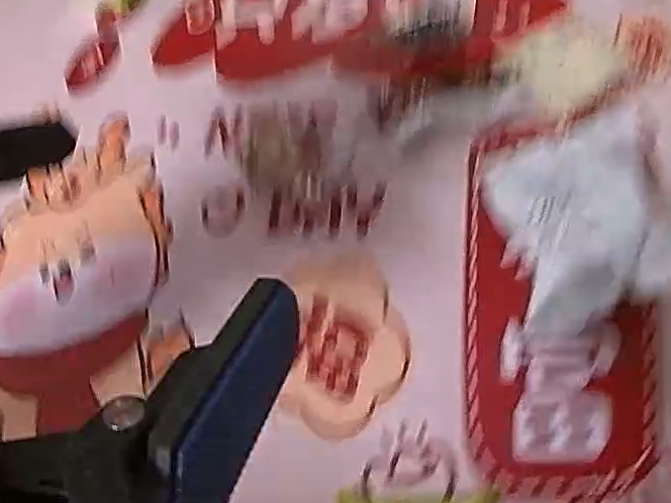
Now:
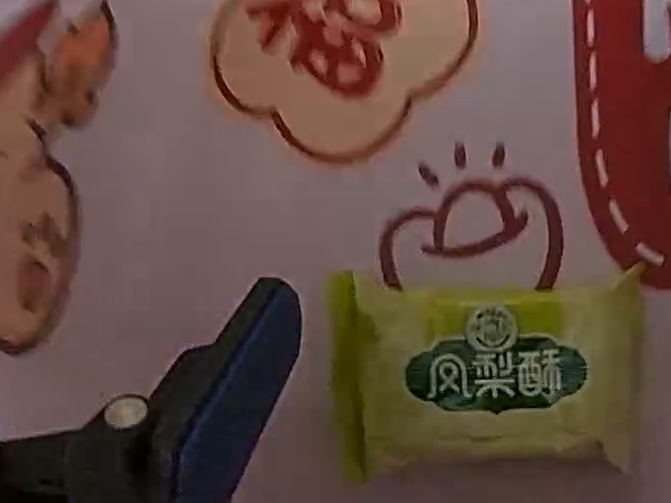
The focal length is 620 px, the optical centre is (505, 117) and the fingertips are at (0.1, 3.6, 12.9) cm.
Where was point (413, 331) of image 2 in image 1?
out of view
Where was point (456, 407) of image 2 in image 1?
out of view
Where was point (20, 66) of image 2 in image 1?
[128, 354]
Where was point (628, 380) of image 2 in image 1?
out of view
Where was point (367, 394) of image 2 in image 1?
out of view
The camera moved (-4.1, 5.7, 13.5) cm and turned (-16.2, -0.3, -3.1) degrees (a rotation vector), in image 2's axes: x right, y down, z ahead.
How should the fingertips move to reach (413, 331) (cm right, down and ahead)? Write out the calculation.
In image 1: out of view, so can't triangulate
Depth by eye ≈ 12.7 cm
Right of the camera ≈ -2.0 cm
Down from the camera ≈ 4.6 cm
Offset = (right, down, depth) - fingertips = (-2.0, 4.6, 12.7) - (0.1, 3.6, 12.9) = (-2.1, 1.0, -0.2) cm
Between the fingers? maybe
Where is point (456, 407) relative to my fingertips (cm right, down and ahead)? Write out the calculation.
In image 1: out of view, so can't triangulate
Depth by eye ≈ 11.9 cm
Right of the camera ≈ -1.0 cm
Down from the camera ≈ 6.1 cm
Offset = (right, down, depth) - fingertips = (-1.0, 6.1, 11.9) - (0.1, 3.6, 12.9) = (-1.1, 2.5, -1.0) cm
Between the fingers? no
